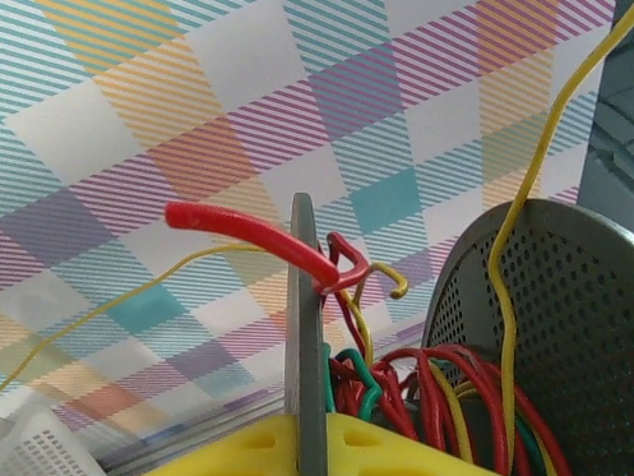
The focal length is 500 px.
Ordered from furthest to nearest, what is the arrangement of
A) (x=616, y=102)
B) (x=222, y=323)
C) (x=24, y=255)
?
1. (x=616, y=102)
2. (x=222, y=323)
3. (x=24, y=255)

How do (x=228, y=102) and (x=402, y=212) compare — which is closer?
(x=228, y=102)

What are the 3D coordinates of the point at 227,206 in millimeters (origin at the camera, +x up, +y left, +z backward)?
(36, 103, -575)

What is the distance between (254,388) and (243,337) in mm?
181

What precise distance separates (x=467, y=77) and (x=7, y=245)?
20.50 inches

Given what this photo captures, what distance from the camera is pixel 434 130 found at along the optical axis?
58.2 cm

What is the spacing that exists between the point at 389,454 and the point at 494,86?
0.557 m

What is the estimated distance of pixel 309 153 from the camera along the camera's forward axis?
0.555 m

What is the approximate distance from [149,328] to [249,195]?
0.265 metres

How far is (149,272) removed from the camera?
2.014 feet

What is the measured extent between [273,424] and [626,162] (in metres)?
3.527

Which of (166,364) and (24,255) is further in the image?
(166,364)

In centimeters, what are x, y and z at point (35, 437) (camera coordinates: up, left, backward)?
(-27.7, 39.3, -67.6)

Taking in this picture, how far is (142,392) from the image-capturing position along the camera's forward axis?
0.806m

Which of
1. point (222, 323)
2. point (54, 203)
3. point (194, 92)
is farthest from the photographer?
point (222, 323)

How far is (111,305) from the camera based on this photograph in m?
0.635

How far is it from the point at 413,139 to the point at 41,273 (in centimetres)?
45.4

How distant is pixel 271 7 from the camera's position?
428mm

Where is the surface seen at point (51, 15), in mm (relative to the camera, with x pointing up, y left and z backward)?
(171, 204, -381)

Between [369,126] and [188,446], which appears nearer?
[369,126]

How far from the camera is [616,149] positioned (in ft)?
10.085

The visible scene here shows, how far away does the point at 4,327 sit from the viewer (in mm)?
603

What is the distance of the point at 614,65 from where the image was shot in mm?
3223
